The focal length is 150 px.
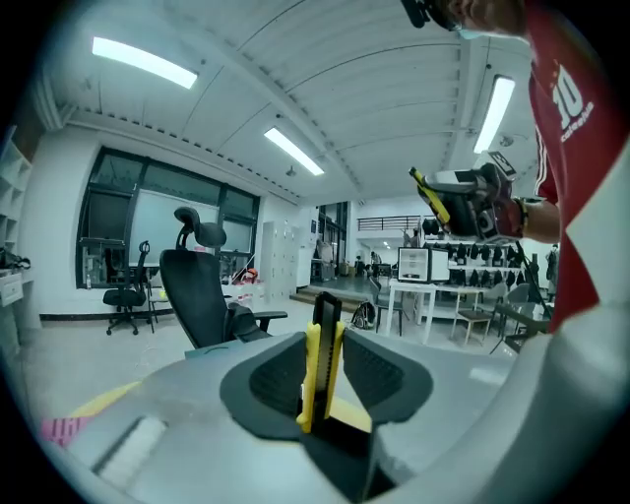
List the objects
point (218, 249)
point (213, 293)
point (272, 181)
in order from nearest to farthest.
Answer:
point (213, 293) → point (218, 249) → point (272, 181)

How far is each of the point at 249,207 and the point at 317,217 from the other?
2321 mm

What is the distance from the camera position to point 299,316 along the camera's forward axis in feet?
8.685

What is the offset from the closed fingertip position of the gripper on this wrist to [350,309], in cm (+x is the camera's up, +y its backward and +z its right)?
(-107.7, -293.2, 65.8)

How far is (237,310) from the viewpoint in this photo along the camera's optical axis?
0.729 metres

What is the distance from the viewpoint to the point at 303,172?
2949 millimetres

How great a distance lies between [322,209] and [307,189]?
138.6cm

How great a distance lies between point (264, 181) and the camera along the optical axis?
3217mm

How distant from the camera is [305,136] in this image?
74.39 inches

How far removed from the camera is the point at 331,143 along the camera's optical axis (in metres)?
2.032

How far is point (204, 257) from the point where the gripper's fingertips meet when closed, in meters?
0.800

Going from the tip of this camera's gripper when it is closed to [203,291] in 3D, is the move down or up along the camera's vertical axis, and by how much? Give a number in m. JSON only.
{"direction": "down", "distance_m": 0.105}

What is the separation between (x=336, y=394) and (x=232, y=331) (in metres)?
1.075

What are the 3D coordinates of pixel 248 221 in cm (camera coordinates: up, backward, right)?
(86.2, -338.9, -175.2)

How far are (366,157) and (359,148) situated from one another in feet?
0.899

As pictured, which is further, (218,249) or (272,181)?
(272,181)

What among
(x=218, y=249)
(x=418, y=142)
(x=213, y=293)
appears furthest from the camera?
(x=218, y=249)

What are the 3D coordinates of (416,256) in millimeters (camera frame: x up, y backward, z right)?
(8, -1867, 1362)

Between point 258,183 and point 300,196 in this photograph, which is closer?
point 258,183

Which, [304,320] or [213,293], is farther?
[304,320]

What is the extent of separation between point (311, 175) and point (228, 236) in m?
2.292

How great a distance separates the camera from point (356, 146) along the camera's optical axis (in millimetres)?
2047

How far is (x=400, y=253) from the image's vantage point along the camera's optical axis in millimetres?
1959

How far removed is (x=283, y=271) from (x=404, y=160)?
11.185 ft

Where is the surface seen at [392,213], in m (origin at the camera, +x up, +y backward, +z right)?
(1.720, -5.340, 2.833)

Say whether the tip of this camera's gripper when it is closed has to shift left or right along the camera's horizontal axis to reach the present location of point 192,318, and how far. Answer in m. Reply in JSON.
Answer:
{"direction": "left", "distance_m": 0.497}

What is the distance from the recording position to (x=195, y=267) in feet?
1.781
